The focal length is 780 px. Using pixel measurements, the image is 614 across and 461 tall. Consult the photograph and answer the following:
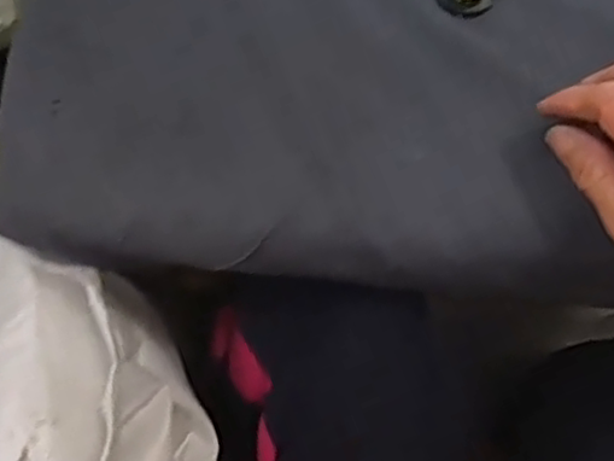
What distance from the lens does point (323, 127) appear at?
39.6 centimetres

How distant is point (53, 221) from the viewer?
0.382 metres

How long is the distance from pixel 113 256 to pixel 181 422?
158 mm

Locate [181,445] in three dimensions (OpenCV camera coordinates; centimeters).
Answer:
(-7.9, 13.5, 50.2)

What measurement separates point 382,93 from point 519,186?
0.084 meters

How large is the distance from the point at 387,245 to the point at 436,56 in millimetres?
109

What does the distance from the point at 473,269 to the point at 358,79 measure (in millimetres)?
115

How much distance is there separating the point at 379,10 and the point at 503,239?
14.4 centimetres

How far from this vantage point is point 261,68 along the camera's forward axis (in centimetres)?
40.8

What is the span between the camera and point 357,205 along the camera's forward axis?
38.5cm

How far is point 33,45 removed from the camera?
411 mm

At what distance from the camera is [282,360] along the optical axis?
456 mm

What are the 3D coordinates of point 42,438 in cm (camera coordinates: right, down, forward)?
(-12.8, 10.0, 38.6)

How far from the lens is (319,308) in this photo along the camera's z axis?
1.444 ft

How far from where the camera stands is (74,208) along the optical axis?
382 mm

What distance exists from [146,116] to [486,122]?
175 millimetres

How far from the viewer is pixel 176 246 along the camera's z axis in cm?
38.5

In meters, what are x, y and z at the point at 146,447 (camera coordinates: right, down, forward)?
(-0.091, 0.122, 0.452)
